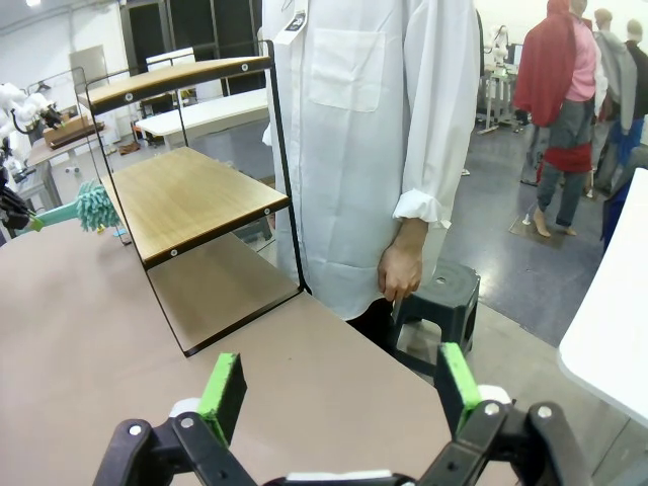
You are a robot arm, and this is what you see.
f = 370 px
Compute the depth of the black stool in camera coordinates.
45.9 inches from the camera.
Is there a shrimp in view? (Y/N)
N.
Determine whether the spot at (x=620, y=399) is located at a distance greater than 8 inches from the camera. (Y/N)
Y.
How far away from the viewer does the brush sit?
The camera is 24.0 inches from the brush.
